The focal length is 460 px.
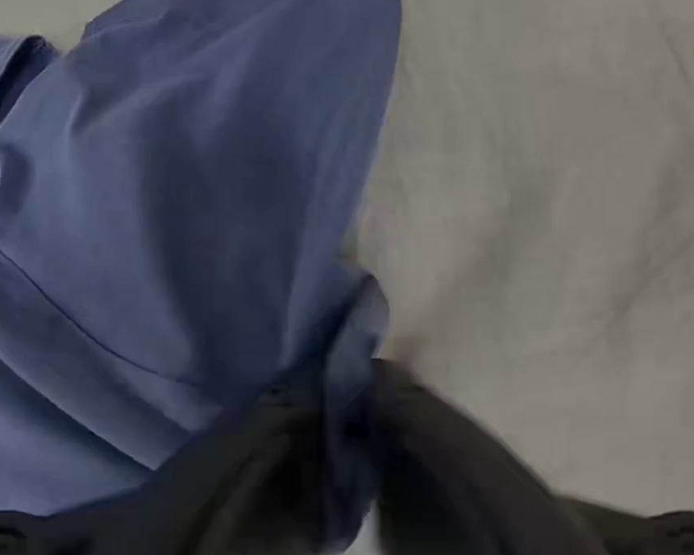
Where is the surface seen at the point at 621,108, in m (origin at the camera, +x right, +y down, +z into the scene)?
(0.105, -0.059, 0.144)

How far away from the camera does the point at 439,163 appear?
152 millimetres

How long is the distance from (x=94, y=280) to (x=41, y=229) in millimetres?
43

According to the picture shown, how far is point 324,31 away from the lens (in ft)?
0.56

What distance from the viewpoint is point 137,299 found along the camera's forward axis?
155 millimetres

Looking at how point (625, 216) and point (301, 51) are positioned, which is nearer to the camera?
point (625, 216)

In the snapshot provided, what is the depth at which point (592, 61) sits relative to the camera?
0.15 meters

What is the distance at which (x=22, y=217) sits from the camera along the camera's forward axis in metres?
0.17

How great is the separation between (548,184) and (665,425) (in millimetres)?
91

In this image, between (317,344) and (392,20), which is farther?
(392,20)

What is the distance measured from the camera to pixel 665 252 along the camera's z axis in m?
0.13

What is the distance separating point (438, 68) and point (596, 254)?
0.09 meters

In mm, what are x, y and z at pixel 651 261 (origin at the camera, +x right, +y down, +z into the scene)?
(102, -1, 133)

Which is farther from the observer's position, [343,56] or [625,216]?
[343,56]

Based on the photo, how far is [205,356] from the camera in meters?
0.15

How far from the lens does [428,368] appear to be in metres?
0.14

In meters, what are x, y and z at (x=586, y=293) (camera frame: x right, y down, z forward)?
(0.076, 0.008, 0.135)

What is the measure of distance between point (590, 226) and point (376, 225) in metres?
0.07

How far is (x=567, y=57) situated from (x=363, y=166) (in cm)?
9.4

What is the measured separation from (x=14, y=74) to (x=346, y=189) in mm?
217

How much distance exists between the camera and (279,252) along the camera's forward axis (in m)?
0.16
